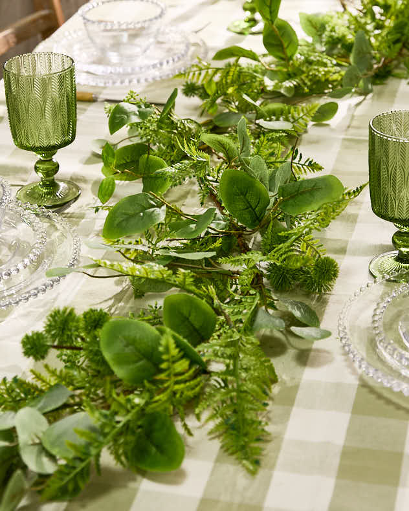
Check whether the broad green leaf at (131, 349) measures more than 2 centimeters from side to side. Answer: yes
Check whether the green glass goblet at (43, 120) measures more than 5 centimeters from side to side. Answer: yes
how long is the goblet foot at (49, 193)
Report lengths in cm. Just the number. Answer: 8
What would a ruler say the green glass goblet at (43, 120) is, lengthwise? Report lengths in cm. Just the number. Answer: 19
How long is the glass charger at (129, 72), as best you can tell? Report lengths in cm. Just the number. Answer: 26
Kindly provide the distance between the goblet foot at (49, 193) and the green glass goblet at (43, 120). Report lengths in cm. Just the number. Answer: 9
